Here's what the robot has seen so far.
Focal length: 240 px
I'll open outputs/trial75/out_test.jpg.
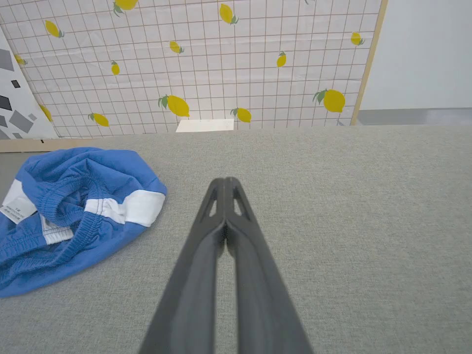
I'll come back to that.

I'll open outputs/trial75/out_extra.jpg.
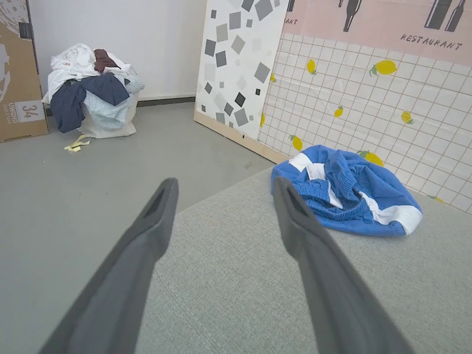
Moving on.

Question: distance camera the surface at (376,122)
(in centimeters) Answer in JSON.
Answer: {"estimate_cm": 95.1}

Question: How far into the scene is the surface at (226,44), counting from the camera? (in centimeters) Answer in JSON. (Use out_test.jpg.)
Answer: {"estimate_cm": 77.1}

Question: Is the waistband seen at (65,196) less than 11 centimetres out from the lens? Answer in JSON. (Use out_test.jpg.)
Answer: {"estimate": false}

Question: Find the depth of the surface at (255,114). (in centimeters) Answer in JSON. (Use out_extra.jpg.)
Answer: {"estimate_cm": 130.5}

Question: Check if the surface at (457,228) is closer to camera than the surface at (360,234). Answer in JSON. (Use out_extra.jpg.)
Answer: {"estimate": false}

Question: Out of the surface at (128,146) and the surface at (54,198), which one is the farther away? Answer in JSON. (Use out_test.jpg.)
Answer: {"estimate": "surface at (128,146)"}

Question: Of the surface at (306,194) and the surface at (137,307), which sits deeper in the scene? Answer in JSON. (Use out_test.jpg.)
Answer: {"estimate": "surface at (306,194)"}

